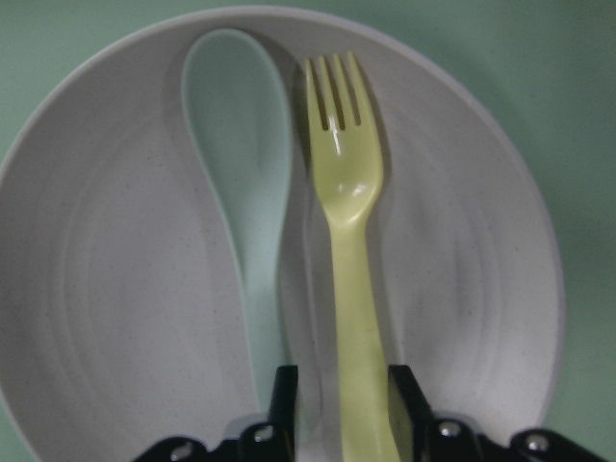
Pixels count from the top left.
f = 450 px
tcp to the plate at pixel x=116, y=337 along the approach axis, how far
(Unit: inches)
0.8 in
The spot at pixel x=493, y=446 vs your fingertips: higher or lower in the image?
lower
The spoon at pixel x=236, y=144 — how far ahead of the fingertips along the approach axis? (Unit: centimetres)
0.8 cm
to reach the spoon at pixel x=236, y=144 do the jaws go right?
no
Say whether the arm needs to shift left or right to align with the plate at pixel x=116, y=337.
left
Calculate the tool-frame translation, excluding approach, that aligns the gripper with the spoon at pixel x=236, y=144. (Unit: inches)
left 1.5 in, up 3.5 in
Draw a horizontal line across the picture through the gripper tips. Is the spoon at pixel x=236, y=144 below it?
no
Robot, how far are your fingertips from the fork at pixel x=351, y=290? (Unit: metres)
0.038 m
